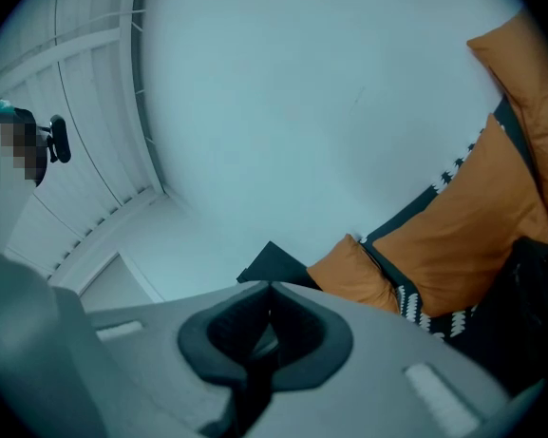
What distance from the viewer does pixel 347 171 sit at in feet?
1.707

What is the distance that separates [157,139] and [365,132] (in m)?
1.888

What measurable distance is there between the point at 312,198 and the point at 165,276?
73.03 inches

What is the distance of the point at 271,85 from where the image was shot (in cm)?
43.7

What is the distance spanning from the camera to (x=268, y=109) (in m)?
0.514

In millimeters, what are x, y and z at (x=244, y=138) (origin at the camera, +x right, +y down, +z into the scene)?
(-153, -420, 671)

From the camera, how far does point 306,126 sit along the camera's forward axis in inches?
19.28

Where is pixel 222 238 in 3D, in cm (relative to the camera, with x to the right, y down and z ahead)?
(-65.2, 24.7, 176.1)

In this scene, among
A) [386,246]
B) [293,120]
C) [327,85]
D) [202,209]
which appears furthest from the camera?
[202,209]

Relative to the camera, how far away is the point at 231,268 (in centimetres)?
167.1

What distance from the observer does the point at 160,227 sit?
1634 millimetres

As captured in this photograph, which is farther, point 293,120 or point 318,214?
point 318,214

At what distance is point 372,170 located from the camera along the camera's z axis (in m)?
0.459

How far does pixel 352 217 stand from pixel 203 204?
139.3cm

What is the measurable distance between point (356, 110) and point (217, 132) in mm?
730

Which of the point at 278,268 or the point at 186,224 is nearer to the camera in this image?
the point at 278,268

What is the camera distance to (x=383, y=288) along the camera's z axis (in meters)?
0.514

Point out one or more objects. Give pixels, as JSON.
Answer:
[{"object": "dark strap", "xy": [251, 387]}]
